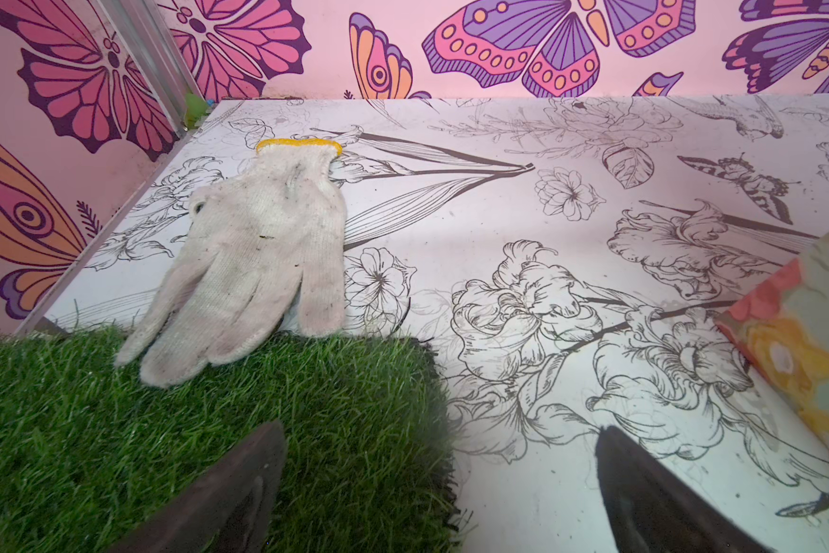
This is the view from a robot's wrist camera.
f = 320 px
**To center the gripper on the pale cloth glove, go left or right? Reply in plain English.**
Easy: left.

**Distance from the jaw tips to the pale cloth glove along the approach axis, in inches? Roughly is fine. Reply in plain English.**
About 6 inches, forward only.

